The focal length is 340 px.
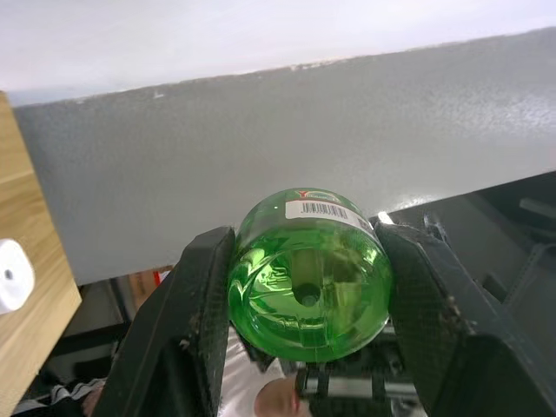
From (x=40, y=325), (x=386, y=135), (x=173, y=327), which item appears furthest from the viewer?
(x=386, y=135)

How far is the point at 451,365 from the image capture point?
6.1cm

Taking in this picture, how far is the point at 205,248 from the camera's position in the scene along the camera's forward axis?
0.269ft

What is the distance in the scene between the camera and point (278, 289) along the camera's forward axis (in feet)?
0.289

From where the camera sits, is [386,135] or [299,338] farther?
[386,135]

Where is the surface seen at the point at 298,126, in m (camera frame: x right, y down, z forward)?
(0.044, -0.158, 0.678)

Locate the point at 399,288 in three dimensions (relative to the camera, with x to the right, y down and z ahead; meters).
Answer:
(0.030, 0.020, 0.083)

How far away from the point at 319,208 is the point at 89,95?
57.5cm

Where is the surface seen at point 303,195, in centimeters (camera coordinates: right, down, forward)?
(0.8, -0.3, 9.8)

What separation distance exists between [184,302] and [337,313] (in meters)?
0.043

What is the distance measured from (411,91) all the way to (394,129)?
84mm

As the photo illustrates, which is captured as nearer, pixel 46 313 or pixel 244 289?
pixel 244 289

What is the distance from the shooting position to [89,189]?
0.619 m

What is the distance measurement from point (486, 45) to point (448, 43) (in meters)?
0.099

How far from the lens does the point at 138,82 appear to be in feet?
1.773

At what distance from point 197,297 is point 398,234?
50 millimetres

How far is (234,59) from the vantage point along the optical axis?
56.0cm

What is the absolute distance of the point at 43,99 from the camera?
1.655ft

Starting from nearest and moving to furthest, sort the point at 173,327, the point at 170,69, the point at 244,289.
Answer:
the point at 173,327 < the point at 244,289 < the point at 170,69

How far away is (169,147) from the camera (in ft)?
2.052

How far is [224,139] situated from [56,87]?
0.911 feet

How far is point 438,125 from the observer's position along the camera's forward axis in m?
0.772

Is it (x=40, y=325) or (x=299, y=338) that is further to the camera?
(x=40, y=325)
